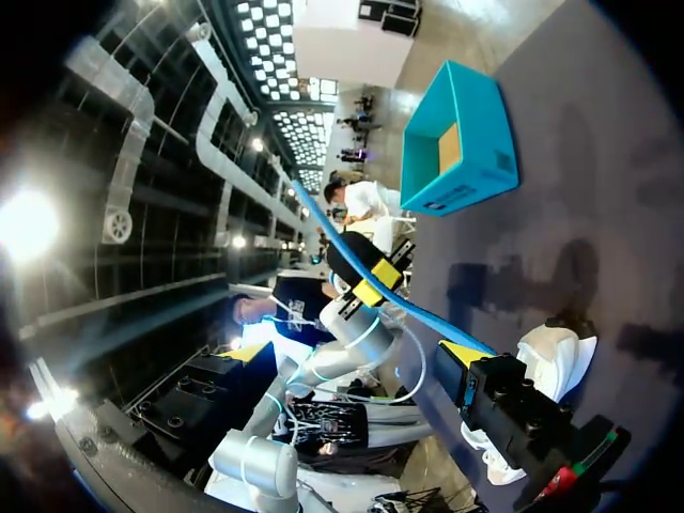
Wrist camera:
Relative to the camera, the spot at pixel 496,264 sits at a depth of 0.40 metres.
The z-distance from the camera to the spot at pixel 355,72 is 4.19 metres.
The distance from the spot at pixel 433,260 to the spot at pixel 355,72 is 5.96 metres.
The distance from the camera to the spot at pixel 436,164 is 0.68 metres.
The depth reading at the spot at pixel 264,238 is 7.33 metres.
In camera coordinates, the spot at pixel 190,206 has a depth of 4.07 metres.
